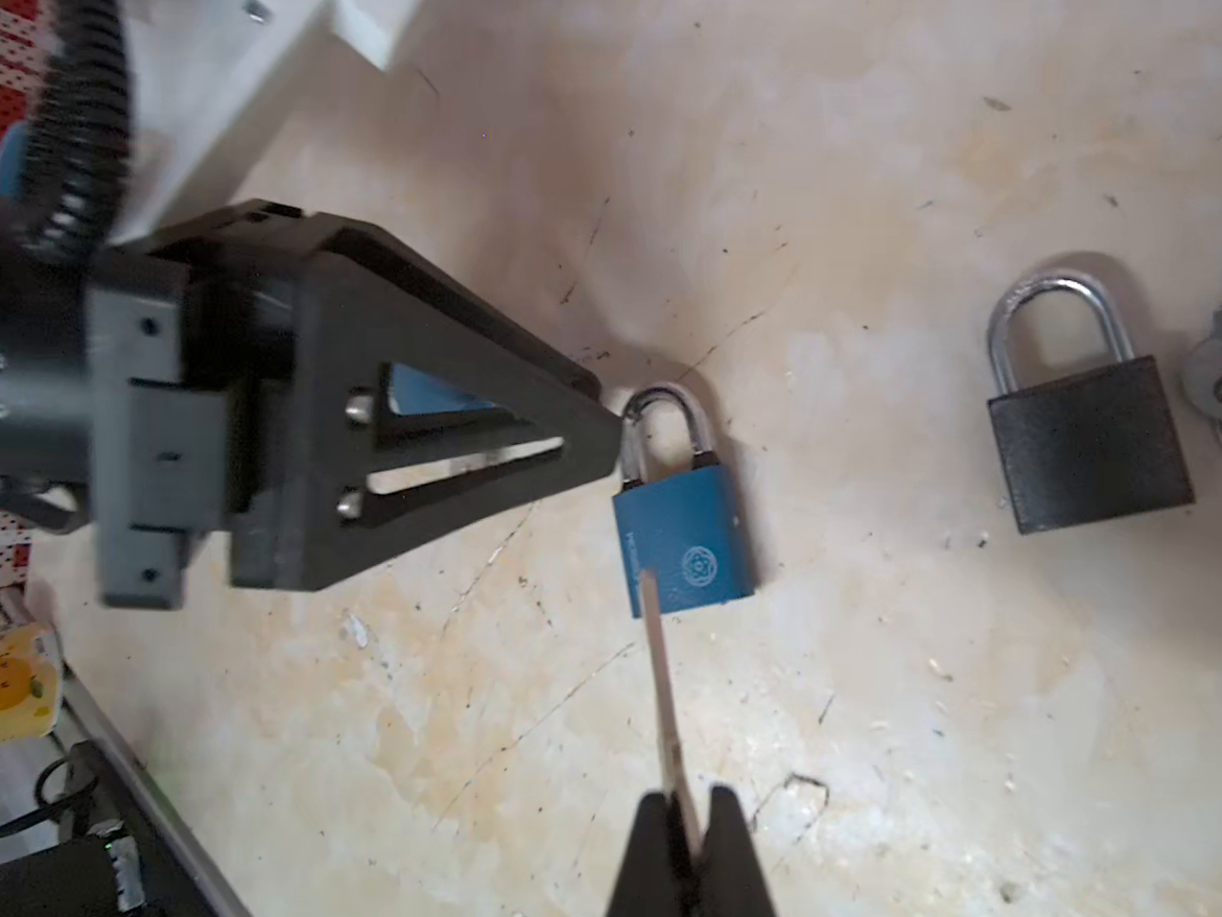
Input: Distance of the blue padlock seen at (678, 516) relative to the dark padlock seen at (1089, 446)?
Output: Somewhere around 9.8 centimetres.
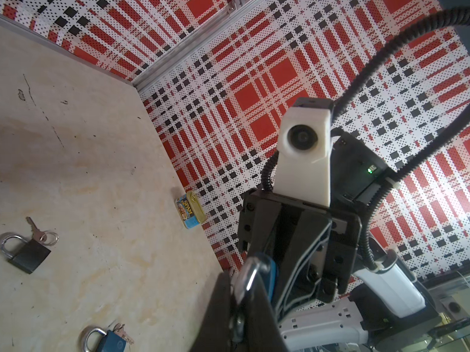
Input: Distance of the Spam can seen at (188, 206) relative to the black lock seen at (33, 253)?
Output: Somewhere around 36.4 centimetres.
